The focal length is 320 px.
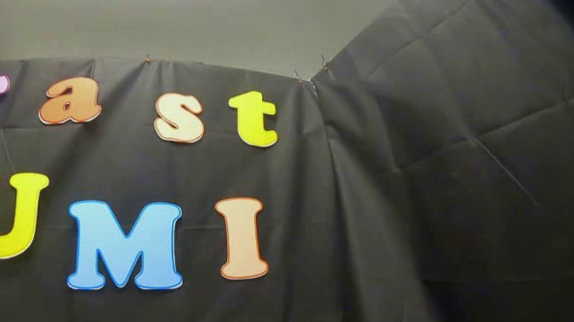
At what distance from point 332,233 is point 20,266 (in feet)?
3.520

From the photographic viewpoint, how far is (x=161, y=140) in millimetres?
1090

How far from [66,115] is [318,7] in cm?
233.6

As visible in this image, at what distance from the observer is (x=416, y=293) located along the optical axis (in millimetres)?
749

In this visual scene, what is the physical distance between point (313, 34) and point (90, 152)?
2.495 m

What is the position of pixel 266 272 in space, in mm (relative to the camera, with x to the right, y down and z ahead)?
(-57, 436, 1029)

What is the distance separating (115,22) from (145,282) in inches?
101.99

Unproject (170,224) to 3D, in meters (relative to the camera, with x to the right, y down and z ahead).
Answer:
(-0.382, 0.237, 0.958)

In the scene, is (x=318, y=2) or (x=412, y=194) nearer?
(x=412, y=194)

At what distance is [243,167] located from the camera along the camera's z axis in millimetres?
1200

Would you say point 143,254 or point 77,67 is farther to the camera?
point 77,67

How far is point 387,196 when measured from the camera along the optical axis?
38.24 inches

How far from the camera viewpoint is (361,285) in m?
0.870

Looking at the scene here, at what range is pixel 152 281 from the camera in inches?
32.99

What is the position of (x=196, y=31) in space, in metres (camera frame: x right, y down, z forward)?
(-0.699, -1.391, 2.589)

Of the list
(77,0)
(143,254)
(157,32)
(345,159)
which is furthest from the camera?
(157,32)

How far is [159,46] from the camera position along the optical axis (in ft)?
8.839

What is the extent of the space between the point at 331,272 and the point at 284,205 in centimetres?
33.4

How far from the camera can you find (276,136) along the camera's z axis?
1.356m

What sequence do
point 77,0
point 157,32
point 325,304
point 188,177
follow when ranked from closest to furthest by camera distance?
point 325,304
point 188,177
point 77,0
point 157,32

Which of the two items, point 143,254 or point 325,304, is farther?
point 325,304

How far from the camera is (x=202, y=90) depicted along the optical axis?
1.310m

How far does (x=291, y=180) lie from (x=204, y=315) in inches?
25.82
